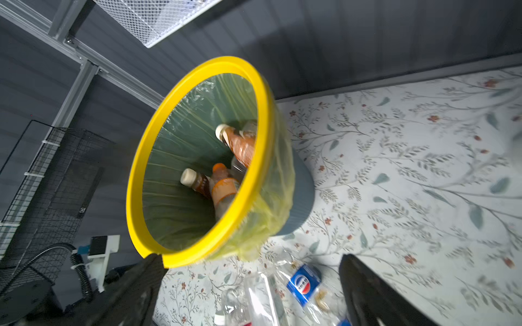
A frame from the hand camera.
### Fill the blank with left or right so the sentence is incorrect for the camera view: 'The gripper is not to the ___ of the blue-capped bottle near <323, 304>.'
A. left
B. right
A. left

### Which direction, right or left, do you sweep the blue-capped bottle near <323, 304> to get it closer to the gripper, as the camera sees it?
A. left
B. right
A. left

